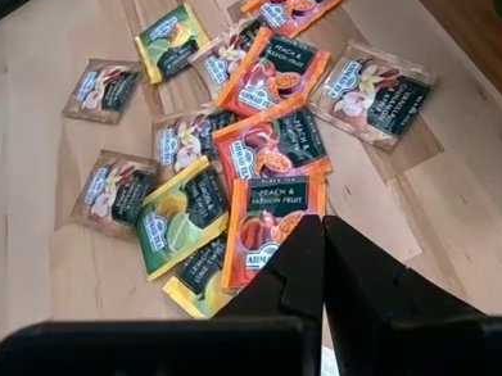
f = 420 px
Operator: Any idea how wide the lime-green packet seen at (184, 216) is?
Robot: 7.3 cm
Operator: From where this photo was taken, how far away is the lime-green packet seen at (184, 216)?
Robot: 30.1 cm
